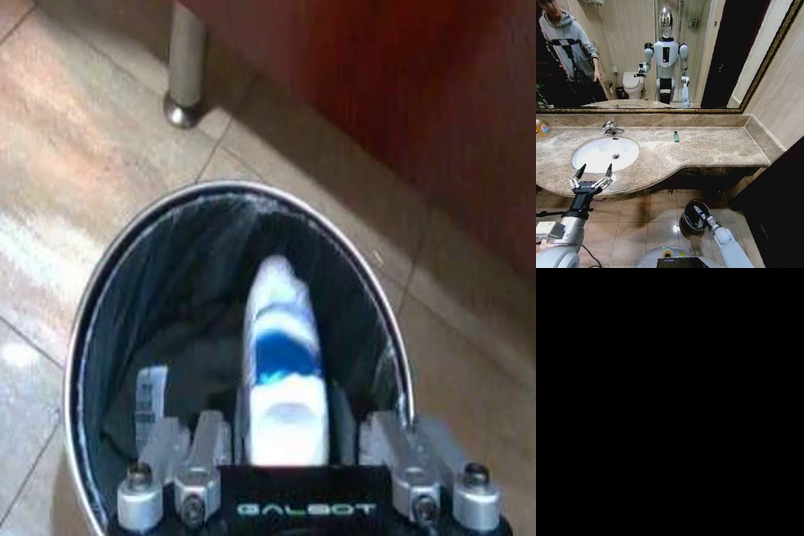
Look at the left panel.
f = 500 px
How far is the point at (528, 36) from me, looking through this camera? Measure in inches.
15 inches.
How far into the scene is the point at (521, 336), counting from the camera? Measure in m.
The depth is 0.73 meters.
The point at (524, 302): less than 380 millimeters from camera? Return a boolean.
false
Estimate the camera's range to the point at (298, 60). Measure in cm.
I'd estimate 49 centimeters.
